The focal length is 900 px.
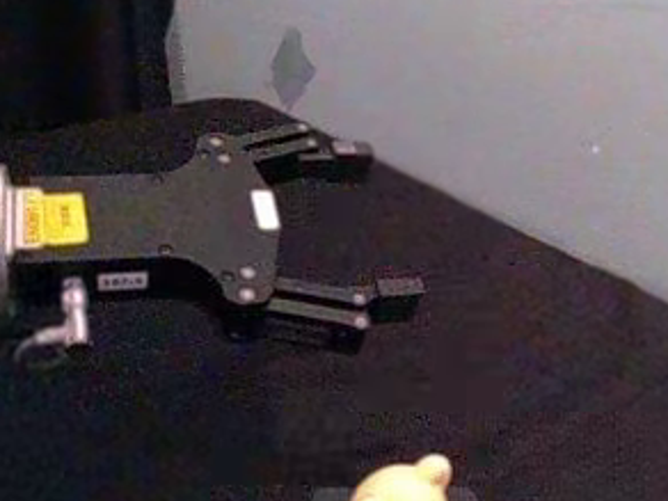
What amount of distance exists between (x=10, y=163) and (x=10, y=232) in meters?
0.422

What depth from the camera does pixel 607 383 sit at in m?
0.469

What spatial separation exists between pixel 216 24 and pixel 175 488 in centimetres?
59.1

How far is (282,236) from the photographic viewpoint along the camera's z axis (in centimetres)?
62.3

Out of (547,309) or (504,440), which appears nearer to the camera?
(504,440)

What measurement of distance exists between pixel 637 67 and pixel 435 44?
6.79 inches

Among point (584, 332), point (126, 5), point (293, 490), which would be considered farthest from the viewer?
point (126, 5)

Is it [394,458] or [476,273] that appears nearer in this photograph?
[394,458]

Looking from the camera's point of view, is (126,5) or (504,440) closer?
(504,440)

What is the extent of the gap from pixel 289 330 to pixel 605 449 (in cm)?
18.3

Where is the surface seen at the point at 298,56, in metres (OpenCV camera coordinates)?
(-0.031, -0.172, 0.792)

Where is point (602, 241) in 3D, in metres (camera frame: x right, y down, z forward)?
(0.173, -0.006, 0.577)

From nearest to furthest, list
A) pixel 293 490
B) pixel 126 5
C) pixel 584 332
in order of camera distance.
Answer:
pixel 293 490 < pixel 584 332 < pixel 126 5

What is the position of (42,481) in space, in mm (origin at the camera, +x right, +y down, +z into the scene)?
(-129, 102, 402)

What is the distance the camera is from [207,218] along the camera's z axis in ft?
1.113

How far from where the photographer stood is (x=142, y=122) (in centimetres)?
79.6

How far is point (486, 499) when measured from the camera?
0.397 m

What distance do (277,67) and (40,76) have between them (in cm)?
28.7

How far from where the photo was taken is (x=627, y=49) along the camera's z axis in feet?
1.708

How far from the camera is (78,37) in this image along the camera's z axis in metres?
0.928

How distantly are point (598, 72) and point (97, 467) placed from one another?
36.3cm

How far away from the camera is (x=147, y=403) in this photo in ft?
1.491

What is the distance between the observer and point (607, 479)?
0.407 meters
